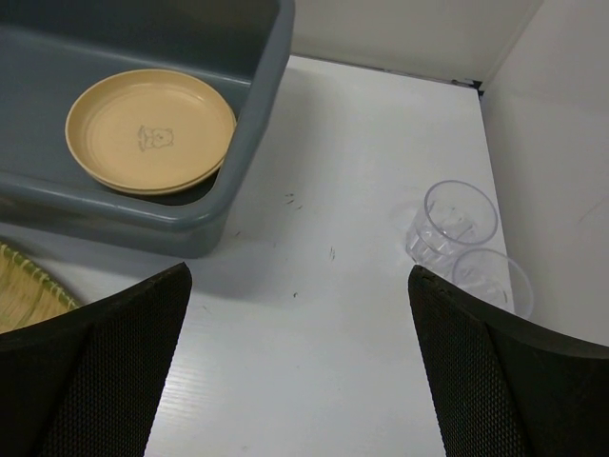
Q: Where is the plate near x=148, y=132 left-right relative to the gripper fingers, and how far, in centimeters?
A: left: 21.1 cm
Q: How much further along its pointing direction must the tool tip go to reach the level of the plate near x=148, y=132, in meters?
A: 0.323 m
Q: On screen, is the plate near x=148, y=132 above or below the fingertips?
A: above
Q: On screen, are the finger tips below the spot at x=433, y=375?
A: no
